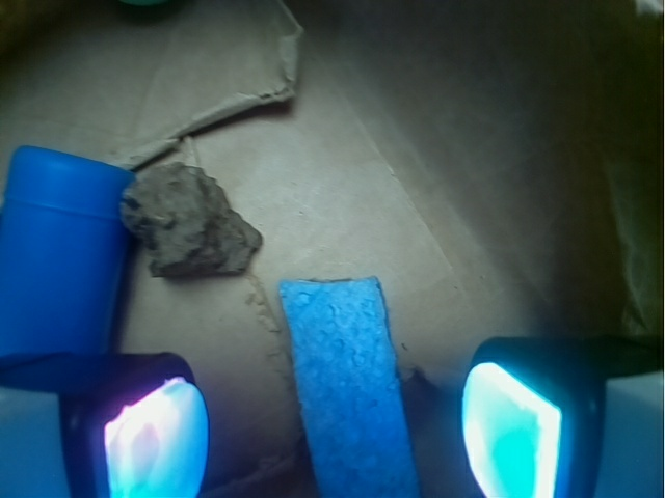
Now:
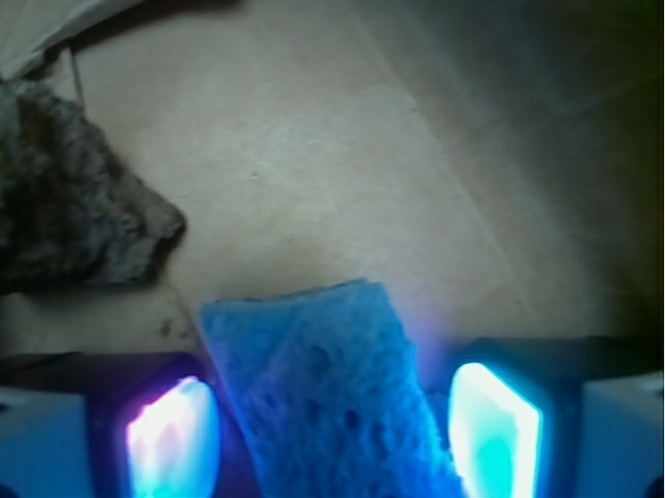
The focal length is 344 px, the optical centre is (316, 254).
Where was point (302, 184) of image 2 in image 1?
[328, 218]
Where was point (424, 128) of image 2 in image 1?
[398, 186]
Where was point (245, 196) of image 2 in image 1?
[296, 225]
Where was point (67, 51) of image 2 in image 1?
[189, 138]
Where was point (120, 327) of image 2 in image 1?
[223, 299]
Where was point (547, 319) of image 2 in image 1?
[474, 298]
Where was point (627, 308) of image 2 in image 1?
[526, 292]
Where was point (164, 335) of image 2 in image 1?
[249, 303]
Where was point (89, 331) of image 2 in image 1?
[205, 301]
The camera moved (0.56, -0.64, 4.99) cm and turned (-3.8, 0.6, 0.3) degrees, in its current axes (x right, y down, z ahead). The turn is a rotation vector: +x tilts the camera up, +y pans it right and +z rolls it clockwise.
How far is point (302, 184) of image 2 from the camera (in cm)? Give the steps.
In image 1: (328, 218)
Lens distortion: small
Corrected for the turn = (328, 218) rotated by (3.8, -0.6, -0.3) degrees = (324, 195)
Parallax in x = 324 - 302 = 22 px
Pixels from centre = 324 - 316 = 8 px
Depth = (focal length × move right - pixels from centre × move ahead) / parallax = (344 × 0.56 - 8 × 4.99) / 22 = (192.64 - 39.92) / 22 = 152.72 / 22 = 6.9 cm
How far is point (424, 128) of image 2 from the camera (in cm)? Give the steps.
In image 1: (398, 186)
Lens distortion: small
Corrected for the turn = (398, 186) rotated by (3.8, -0.6, -0.3) degrees = (395, 162)
Parallax in y = 162 - 128 = 34 px
Pixels from centre = 162 - 254 = -92 px
Depth = (focal length × move down - pixels from centre × move ahead) / parallax = (344 × (-0.64) - (-92) × 4.99) / 34 = (-220.16 - (-459.08)) / 34 = 238.92 / 34 = 7.0 cm
